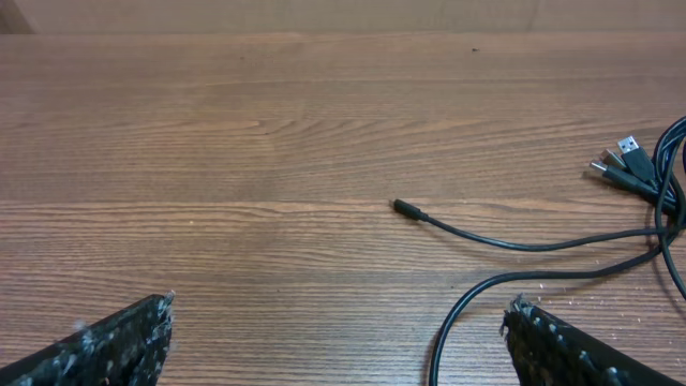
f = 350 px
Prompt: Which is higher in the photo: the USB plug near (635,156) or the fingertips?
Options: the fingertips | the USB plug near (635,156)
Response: the USB plug near (635,156)

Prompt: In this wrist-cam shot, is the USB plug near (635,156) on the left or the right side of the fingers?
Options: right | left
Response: right

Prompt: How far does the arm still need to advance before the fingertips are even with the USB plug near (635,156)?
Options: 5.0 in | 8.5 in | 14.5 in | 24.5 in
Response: 8.5 in

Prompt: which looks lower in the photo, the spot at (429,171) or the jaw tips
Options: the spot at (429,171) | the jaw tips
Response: the jaw tips

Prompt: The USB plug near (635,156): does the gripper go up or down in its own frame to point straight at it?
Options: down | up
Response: down

